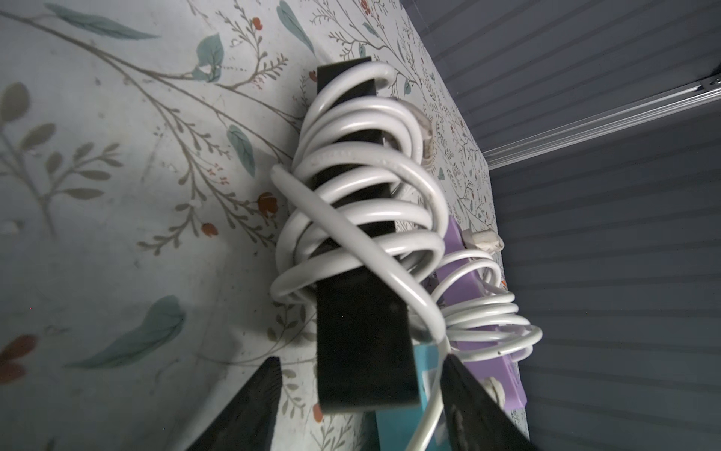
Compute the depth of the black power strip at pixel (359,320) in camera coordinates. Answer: roughly 8.0 cm
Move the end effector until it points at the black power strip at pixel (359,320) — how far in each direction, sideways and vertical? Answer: left by 0.0 cm, up by 2.7 cm
